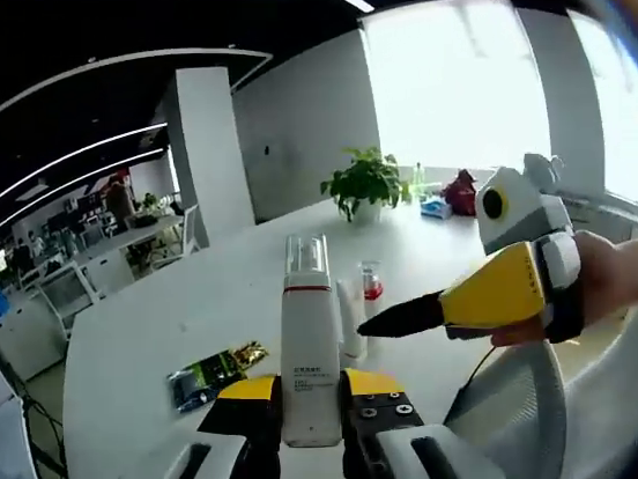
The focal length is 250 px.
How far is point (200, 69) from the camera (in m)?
2.139
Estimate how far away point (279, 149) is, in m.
3.226
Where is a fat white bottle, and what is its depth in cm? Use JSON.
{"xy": [311, 422], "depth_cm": 9.0}
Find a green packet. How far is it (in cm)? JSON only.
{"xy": [195, 384], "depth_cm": 39.0}
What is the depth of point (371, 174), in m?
0.956
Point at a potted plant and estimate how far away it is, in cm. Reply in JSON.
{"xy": [370, 184], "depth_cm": 96.4}
